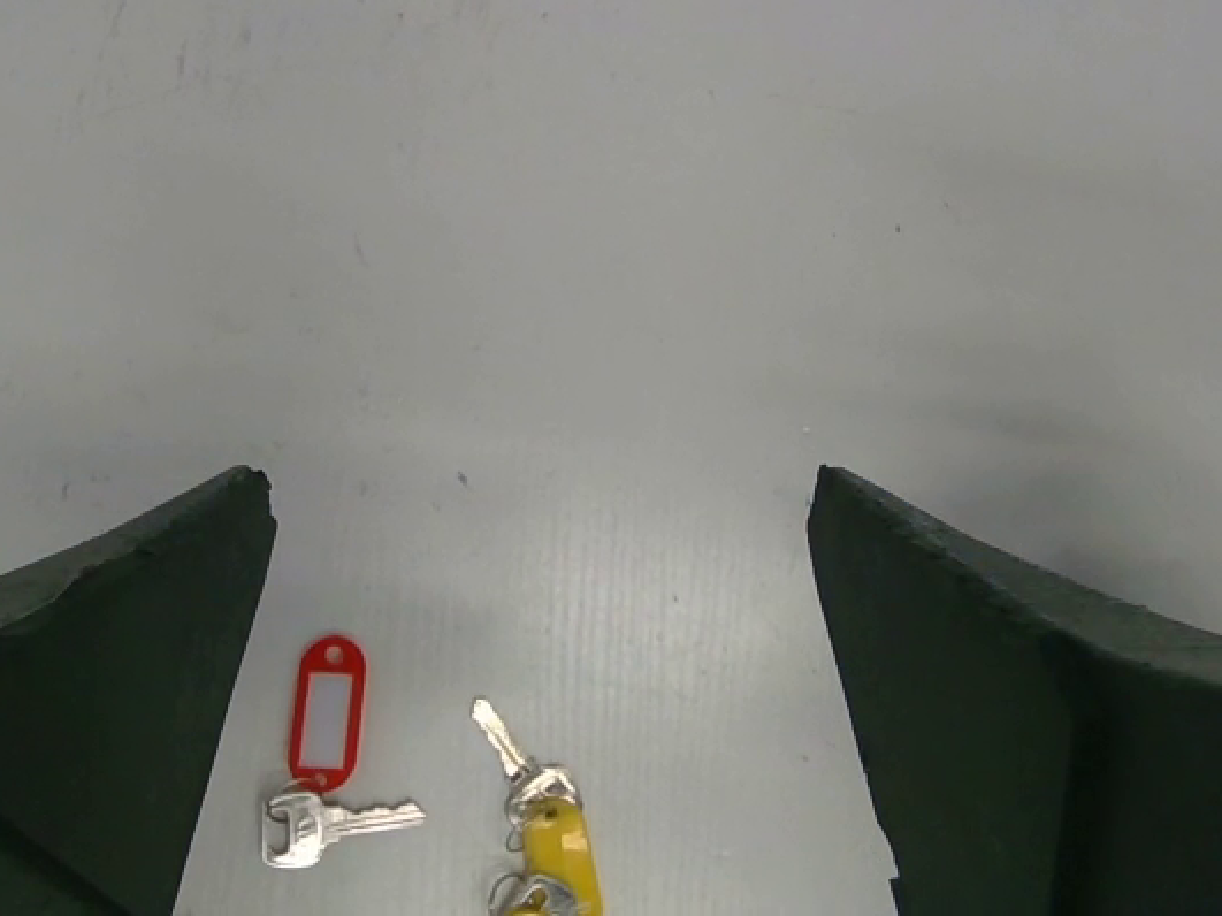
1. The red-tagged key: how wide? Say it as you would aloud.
two centimetres
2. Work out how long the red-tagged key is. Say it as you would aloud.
five centimetres
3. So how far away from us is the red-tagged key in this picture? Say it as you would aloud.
thirty centimetres
